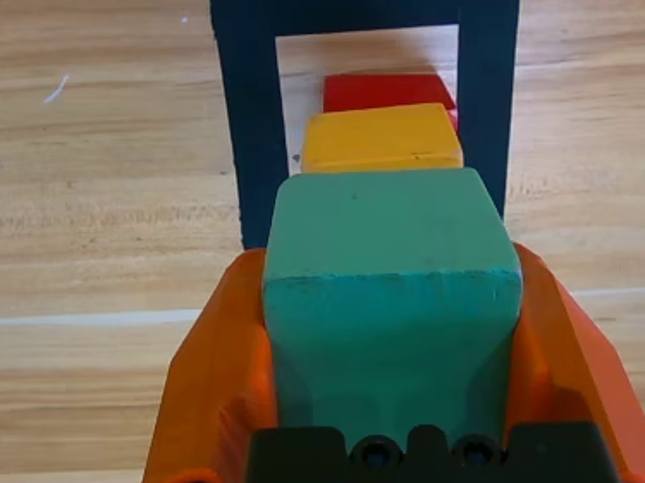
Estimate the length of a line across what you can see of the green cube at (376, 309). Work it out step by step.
Physical size ≈ 4.2 cm
Endpoints: (265, 313), (520, 304)
Size in pixels = √((520 − 265)² + (313 − 304)²) = 255 px
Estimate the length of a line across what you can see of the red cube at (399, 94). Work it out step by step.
Physical size ≈ 4.6 cm
Endpoints: (323, 83), (454, 103)
Size in pixels = √((454 − 323)² + (103 − 83)²) = 133 px
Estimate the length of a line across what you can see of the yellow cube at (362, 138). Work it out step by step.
Physical size ≈ 3.8 cm
Endpoints: (305, 142), (455, 134)
Size in pixels = √((455 − 305)² + (142 − 134)²) = 150 px
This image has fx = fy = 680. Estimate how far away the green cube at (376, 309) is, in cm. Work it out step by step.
Depth = focal length × physical size ÷ size in pixels = 680 × 4.2 ÷ 255 = 11.2 cm
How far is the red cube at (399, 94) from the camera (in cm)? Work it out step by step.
Depth = focal length × physical size ÷ size in pixels = 680 × 4.6 ÷ 133 = 23.5 cm
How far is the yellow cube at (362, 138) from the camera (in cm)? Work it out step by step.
Depth = focal length × physical size ÷ size in pixels = 680 × 3.8 ÷ 150 = 17.2 cm
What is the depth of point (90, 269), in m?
0.273
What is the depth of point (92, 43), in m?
0.231
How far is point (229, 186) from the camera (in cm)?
25.6
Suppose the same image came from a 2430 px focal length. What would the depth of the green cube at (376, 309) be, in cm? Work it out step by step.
Depth = focal length × physical size ÷ size in pixels = 2430 × 4.2 ÷ 255 = 40.0 cm
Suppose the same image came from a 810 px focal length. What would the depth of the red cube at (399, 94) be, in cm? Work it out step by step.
Depth = focal length × physical size ÷ size in pixels = 810 × 4.6 ÷ 133 = 28.0 cm
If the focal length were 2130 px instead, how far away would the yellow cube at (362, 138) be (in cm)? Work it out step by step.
Depth = focal length × physical size ÷ size in pixels = 2130 × 3.8 ÷ 150 = 54.0 cm
